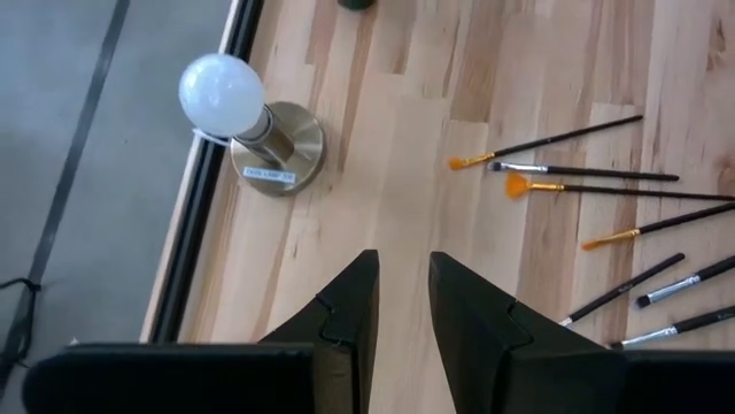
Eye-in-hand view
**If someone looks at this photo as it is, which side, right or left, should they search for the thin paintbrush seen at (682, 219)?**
Right.

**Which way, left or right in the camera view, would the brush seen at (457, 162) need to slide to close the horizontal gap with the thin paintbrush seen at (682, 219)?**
Right.

